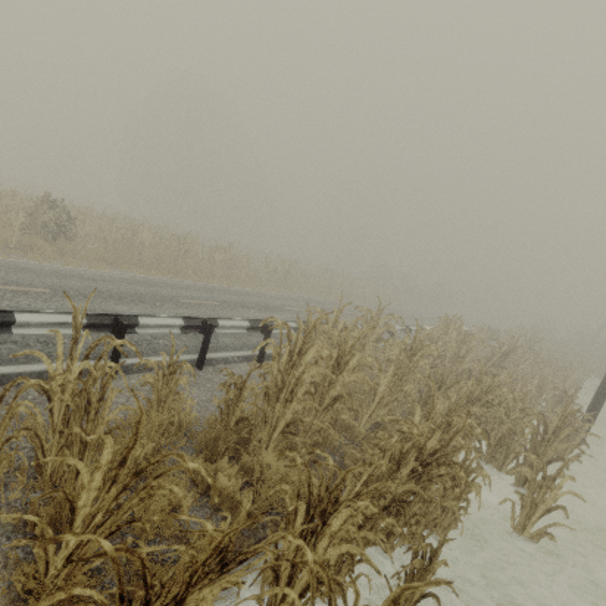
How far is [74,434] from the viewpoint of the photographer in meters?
3.70

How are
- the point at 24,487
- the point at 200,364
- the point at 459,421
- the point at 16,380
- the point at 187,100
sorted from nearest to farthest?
the point at 16,380
the point at 24,487
the point at 459,421
the point at 200,364
the point at 187,100

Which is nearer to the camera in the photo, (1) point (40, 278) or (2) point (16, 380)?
(2) point (16, 380)

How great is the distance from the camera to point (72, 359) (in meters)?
3.71

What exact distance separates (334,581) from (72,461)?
1.96 metres

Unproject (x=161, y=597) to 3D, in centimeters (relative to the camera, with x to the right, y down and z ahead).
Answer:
(-86, 179, 262)

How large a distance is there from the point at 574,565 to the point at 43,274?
1208 cm

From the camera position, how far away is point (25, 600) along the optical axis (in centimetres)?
276

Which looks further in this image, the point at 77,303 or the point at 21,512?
the point at 77,303

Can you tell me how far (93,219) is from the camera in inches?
831

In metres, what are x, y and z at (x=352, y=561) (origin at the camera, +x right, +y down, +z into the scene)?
(0.39, 2.13, 3.79)

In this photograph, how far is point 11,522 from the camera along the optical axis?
332cm

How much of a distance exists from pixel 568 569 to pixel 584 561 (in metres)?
0.67

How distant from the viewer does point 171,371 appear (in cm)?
503

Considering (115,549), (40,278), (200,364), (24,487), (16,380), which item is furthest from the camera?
(40,278)

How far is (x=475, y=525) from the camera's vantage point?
286 inches

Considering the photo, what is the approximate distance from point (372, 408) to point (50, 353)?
5177mm

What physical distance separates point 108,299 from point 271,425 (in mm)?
6902

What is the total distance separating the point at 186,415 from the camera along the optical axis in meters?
5.73

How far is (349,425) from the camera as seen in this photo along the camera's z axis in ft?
25.2

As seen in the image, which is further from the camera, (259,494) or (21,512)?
(259,494)

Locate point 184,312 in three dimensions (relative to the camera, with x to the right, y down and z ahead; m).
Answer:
(-3.10, 0.28, 11.84)
